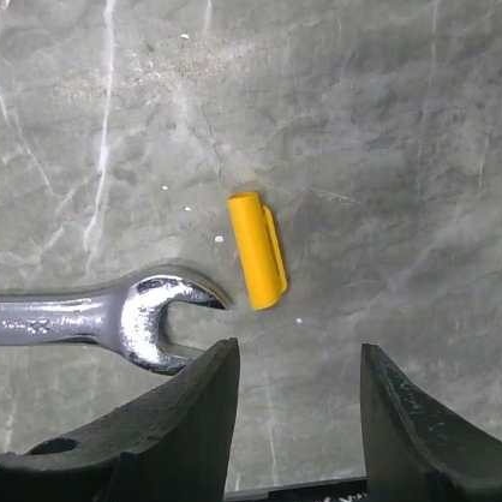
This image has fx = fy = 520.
**Determine the physical width of the yellow plastic cap. (Unit: centimeters)**
1.5

**How long is the yellow plastic cap at its longest point? (Unit: centimeters)**
4.2

**What is the depth value of the yellow plastic cap? (Unit: centimeters)**
18.5

